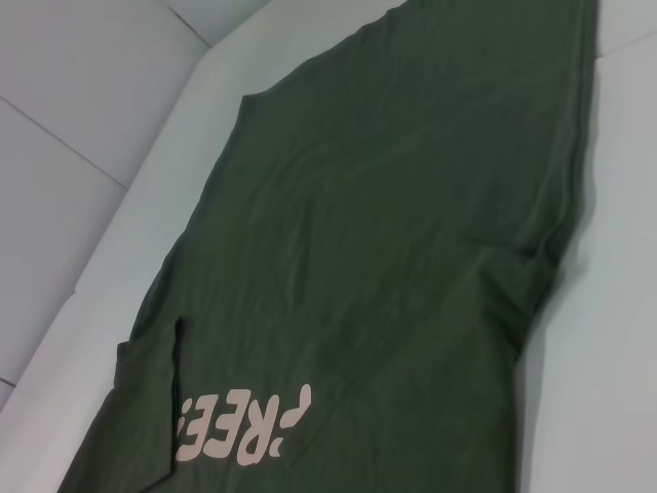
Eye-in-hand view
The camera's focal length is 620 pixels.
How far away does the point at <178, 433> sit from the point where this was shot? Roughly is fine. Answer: The point at <178, 433> sits about 51 cm away.
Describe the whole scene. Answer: A dark green garment, probably a shirt, is spread out on a white surface, with some folds and wrinkles along its edges. Pale pinkish lettering is printed on it near the bottom of the view. Grey tiles or panels with thin seams show in the upper left.
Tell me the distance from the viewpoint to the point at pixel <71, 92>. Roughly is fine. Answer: Roughly 110 cm.
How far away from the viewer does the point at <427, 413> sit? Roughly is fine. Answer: Around 34 cm.
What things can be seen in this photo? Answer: Dark green garment, pale printed lettering, white surface, grey tiles
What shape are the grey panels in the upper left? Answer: Flat and rectangular, with straight seams
